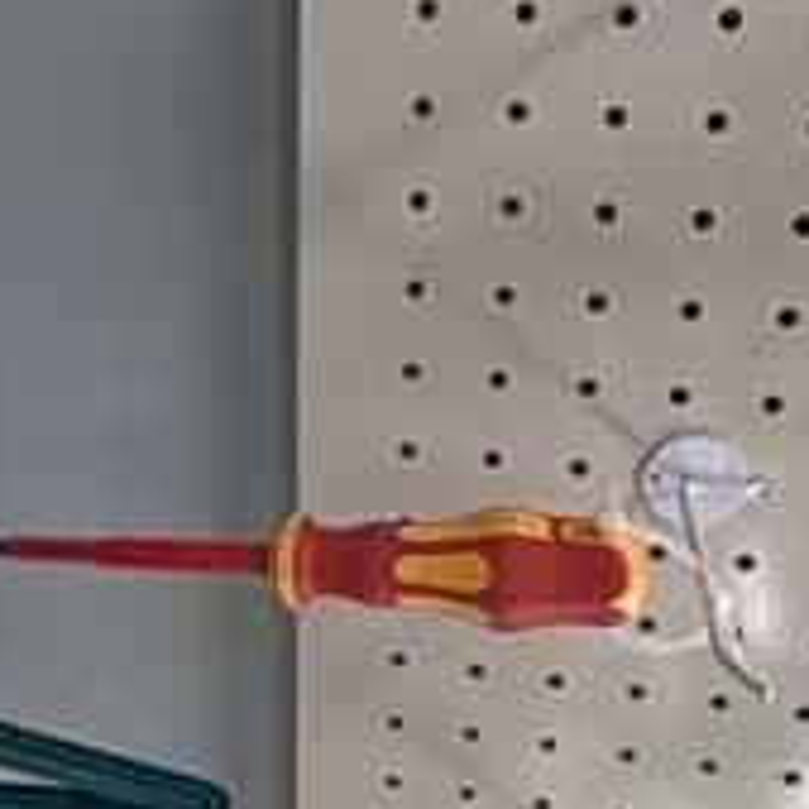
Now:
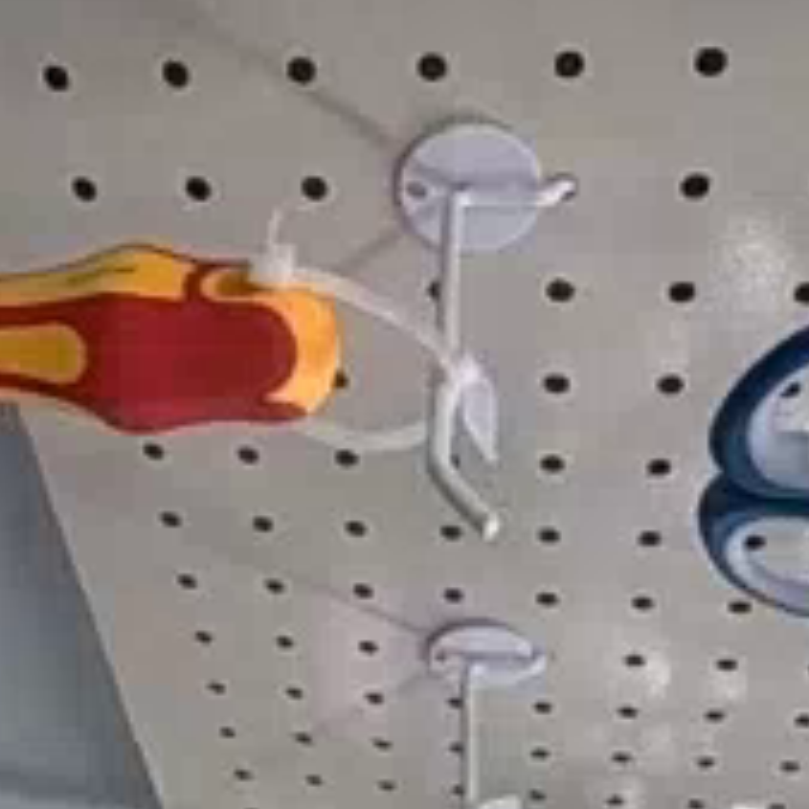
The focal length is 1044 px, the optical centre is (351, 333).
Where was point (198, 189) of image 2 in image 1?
[492, 459]
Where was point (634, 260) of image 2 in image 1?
[802, 545]
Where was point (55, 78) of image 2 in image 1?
[410, 372]
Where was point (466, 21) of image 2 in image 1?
[708, 370]
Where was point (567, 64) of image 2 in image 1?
[771, 404]
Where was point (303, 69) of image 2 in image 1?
[589, 387]
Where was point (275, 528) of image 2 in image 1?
[480, 739]
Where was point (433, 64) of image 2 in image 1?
[679, 394]
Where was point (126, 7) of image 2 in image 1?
[476, 332]
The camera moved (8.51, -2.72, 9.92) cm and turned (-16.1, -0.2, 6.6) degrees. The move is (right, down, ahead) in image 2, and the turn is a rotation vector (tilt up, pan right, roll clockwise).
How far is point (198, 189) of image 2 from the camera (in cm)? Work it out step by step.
Match in image 1: (492, 459)
Lens distortion: small
With the camera's turn undone = (492, 459) rotated by (16.1, 0.2, -6.6) degrees = (493, 147)
Shift in x = 493 - 198 = 295 px
Pixels from centre = 493 - 351 = 142 px
Depth = (focal length * move right - pixels from centre * move ahead) / shift = (1044 * 8.51 - 142 * 9.92) / 295 = (8884.44 - 1408.64) / 295 = 7475.8 / 295 = 25.3 cm
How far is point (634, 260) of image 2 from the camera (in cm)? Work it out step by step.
Match in image 1: (802, 545)
Lens distortion: small
With the camera's turn undone = (802, 545) rotated by (16.1, 0.2, -6.6) degrees = (806, 196)
Shift in x = 806 - 634 = 172 px
Pixels from centre = 806 - 351 = 455 px
Depth = (focal length * move right - pixels from centre * move ahead) / shift = (1044 * 8.51 - 455 * 9.92) / 172 = (8884.44 - 4513.6) / 172 = 4370.84 / 172 = 25.4 cm
